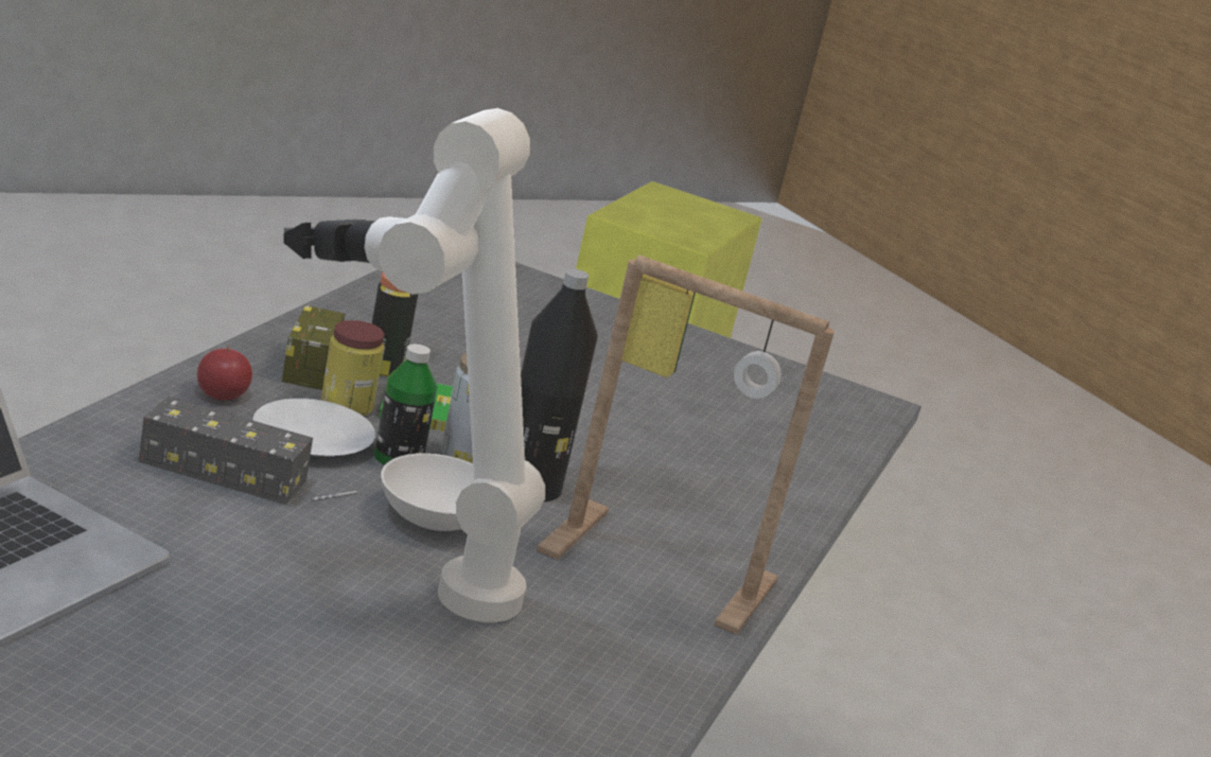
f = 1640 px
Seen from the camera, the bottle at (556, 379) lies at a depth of 7 feet.
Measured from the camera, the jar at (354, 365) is 7 feet away.
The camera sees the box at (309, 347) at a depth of 8 feet.
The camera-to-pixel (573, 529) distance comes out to 7 feet.
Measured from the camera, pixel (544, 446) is 7 feet away.
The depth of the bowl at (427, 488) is 7 feet.
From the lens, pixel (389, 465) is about 7 feet away.
